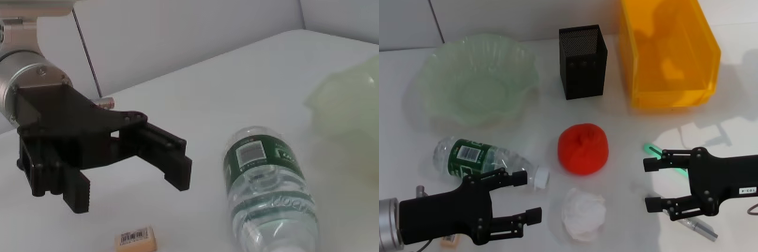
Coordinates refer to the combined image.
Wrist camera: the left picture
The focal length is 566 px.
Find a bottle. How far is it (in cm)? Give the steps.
Location: (269, 198)
Edge pixels: (230, 222), (315, 211)
Span in the image = sqrt((315 - 230)^2 + (222 - 211)^2) = 86 px
Physical span: about 5.8 cm
Distance from the camera = focal length * physical span / span in the image = 566 * 5.8 / 86 = 38.2 cm
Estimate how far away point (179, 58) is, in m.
0.927
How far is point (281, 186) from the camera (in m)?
0.391
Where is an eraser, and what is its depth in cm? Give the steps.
Location: (136, 242)
Edge pixels: (115, 249), (155, 238)
Span in the image = sqrt((155 - 115)^2 + (249 - 238)^2) = 41 px
Physical span: about 3.3 cm
Distance from the camera = focal length * physical span / span in the image = 566 * 3.3 / 41 = 45.6 cm
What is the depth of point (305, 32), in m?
0.910
